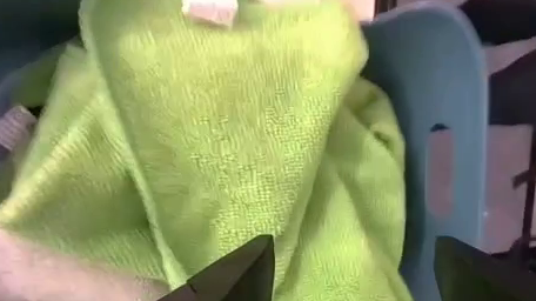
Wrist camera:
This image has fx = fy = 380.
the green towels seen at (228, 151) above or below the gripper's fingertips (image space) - Above
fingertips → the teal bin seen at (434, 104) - 6 inches
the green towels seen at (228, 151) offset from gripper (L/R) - Left: 2 inches
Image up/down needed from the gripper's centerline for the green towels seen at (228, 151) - Up
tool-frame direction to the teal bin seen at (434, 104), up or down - Up
